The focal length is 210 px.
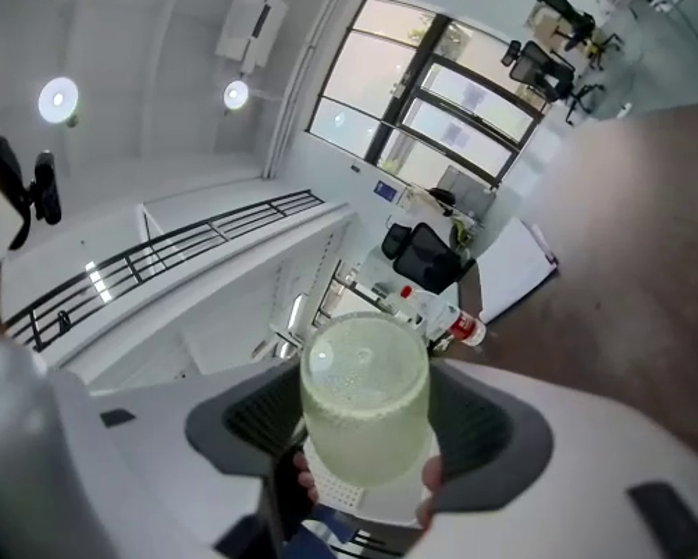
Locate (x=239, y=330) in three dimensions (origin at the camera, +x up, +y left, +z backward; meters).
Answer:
(-0.897, 1.884, -3.442)

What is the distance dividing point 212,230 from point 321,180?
2.594m

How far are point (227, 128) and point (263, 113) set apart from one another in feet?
3.010

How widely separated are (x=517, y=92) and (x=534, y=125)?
2.179ft

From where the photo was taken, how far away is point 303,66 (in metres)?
2.941

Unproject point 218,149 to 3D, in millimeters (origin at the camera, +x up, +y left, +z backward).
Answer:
(2851, 3027, -3854)

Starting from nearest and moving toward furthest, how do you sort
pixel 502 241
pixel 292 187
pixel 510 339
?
pixel 510 339
pixel 502 241
pixel 292 187

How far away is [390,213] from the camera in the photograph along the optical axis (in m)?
4.013

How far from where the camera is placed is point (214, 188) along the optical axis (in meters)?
3.647

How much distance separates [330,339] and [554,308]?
0.391 m

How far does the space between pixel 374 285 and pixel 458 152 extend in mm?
3208

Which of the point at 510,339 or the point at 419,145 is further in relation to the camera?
the point at 419,145

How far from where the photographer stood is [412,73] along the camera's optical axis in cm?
268.2

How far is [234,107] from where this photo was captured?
285.8 cm

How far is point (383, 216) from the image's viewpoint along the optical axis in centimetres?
410.5

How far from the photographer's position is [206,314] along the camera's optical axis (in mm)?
2165

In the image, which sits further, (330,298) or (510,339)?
(330,298)

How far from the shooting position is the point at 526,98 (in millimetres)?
2041

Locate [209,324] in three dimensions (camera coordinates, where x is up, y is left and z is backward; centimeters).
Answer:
(-62.4, 184.4, -253.1)

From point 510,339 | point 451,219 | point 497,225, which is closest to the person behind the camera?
point 510,339

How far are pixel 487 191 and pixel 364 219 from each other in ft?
8.172

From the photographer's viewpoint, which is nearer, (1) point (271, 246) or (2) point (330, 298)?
(1) point (271, 246)

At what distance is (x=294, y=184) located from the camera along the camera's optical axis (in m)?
4.748
